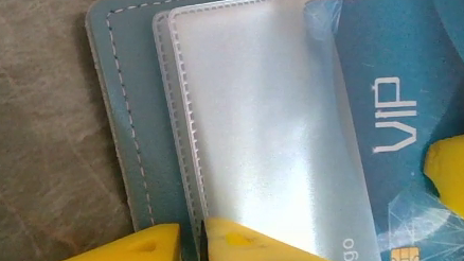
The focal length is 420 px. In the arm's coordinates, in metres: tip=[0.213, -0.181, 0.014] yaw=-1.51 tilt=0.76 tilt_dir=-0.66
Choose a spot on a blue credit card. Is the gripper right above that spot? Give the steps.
Blue credit card: at (404, 139)
Spot straight below the gripper: (191, 241)
Error right in the image ≈ 0.057 m
Error up in the image ≈ 0.022 m
Image right, in the arm's axes = (cos(yaw), sin(yaw)) = (cos(-1.51), sin(-1.51)) = (0.061, -0.998)
Image up, in the arm's axes = (-sin(yaw), cos(yaw)) = (0.998, 0.061)
Move = error right × image right + error up × image up = 0.057 × (0.061, -0.998) + 0.022 × (0.998, 0.061) = (0.025, -0.056) m
New position = tip + move = (0.213, -0.181) + (0.025, -0.056) = (0.238, -0.237) m
Length of the move = √(0.025² + (-0.056)²) = 0.061 m
Lined up (within 0.02 m)? 0.061 ≥ 0.02, so no
